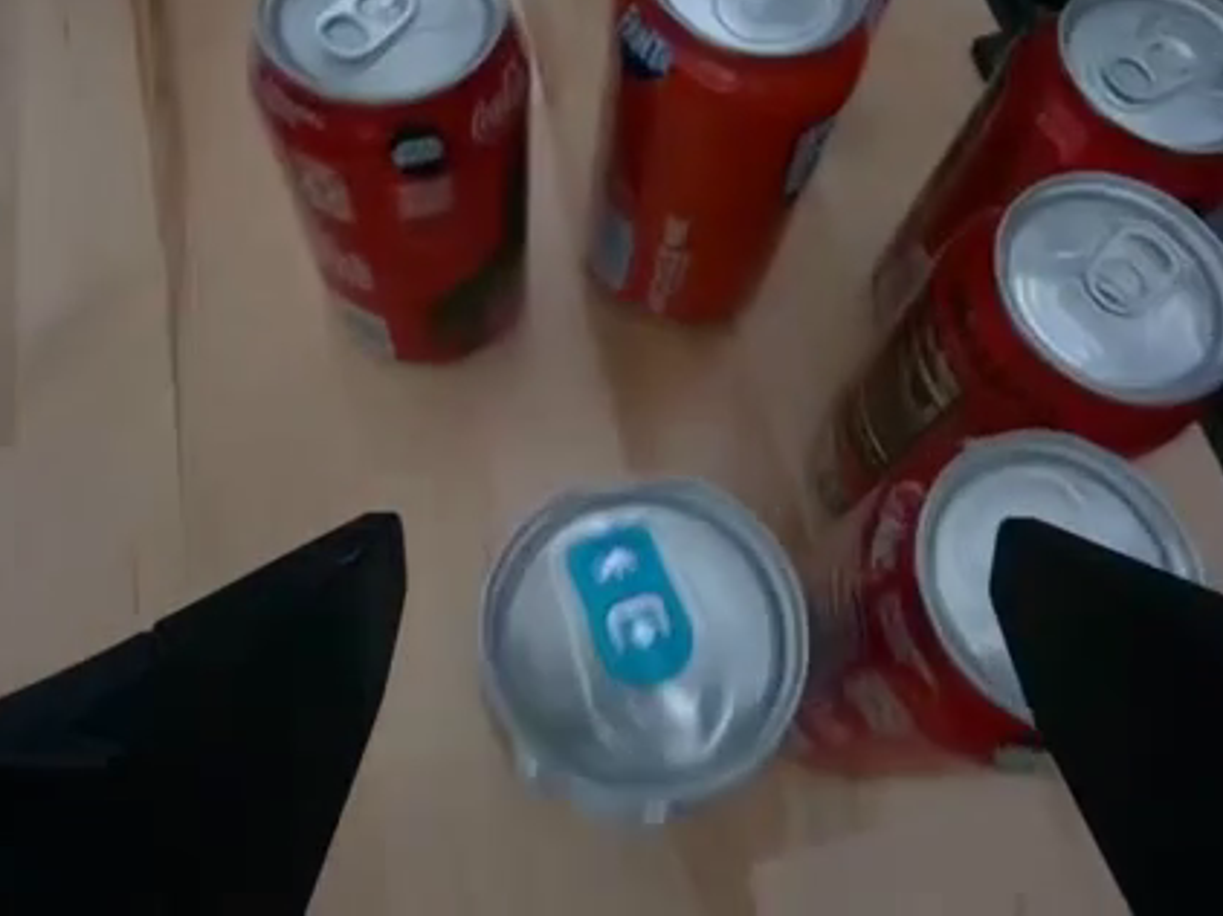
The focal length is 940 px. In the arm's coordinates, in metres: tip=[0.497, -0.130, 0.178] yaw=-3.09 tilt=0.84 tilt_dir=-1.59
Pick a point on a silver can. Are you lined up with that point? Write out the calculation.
Silver can: pixel (647, 639)
Where the gripper would land if lowered straight down: (672, 649)
Error right in the image ≈ -0.004 m
Error up in the image ≈ 0.001 m
Image right, in the arm's axes = (cos(yaw), sin(yaw)) = (cos(-3.09), sin(-3.09)) = (-0.999, -0.052)
Image up, in the arm's axes = (-sin(yaw), cos(yaw)) = (0.052, -0.999)
Move = error right × image right + error up × image up = -0.004 × (-0.999, -0.052) + 0.001 × (0.052, -0.999) = (0.004, -0.001) m
Goal = tip + move = (0.497, -0.130) + (0.004, -0.001) = (0.501, -0.131) m
Distance to move = √(0.004² + (-0.001)²) = 0.004 m
Lined up (within 0.02 m)? 0.004 < 0.02, so yes
